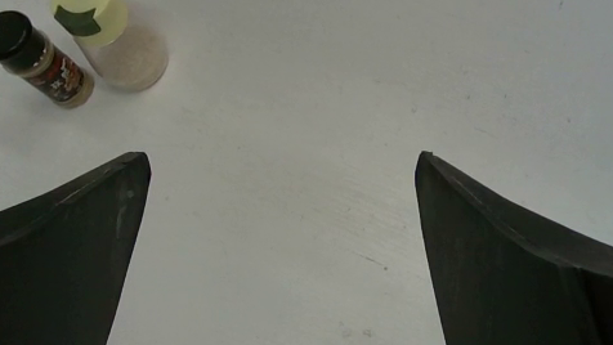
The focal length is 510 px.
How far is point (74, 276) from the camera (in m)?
0.10
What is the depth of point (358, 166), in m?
0.41
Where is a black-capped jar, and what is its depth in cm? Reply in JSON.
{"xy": [10, 41], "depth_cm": 36.2}
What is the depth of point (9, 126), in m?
0.45
